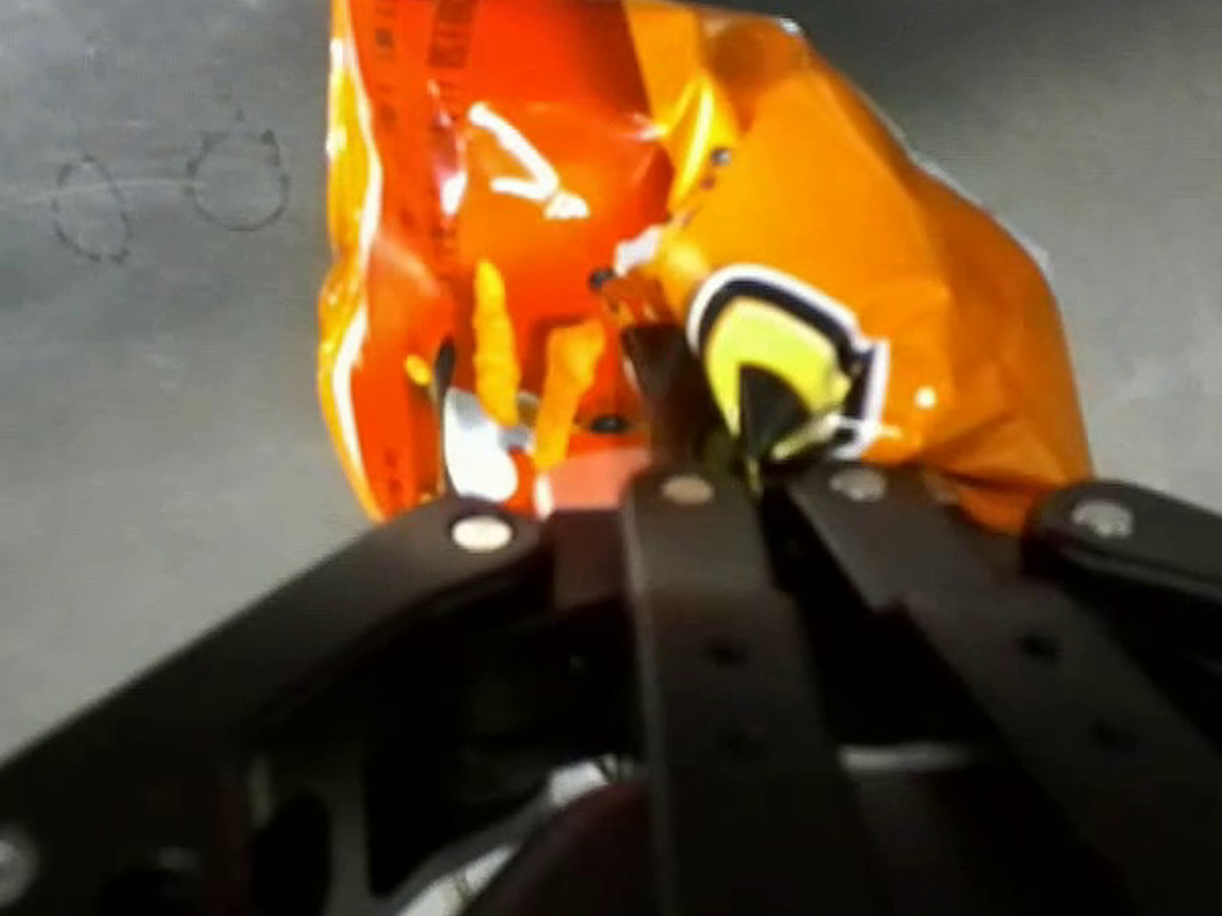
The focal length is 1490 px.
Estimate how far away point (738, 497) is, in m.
0.13
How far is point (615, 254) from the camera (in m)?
0.15
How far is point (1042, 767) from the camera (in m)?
0.09
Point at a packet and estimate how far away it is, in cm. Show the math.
Pixel: (511, 98)
Edges: (326, 211), (991, 218)
Apparent size = sqrt((991 - 326)**2 + (218 - 211)**2) = 665 px
Actual size ~ 6.9 cm
Distance = focal length * actual size / apparent size = 1490 * 6.9 / 665 = 15.5 cm
